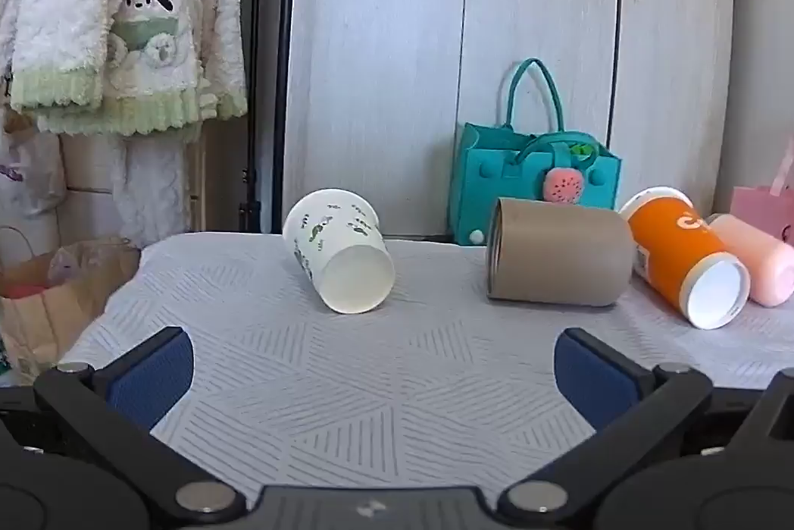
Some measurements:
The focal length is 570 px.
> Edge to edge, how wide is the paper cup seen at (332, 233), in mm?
Approximately 59 mm.
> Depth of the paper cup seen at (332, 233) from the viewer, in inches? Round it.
15 in.
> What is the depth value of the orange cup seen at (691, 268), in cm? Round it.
It's 37 cm away.
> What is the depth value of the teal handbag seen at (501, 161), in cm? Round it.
About 91 cm from the camera.
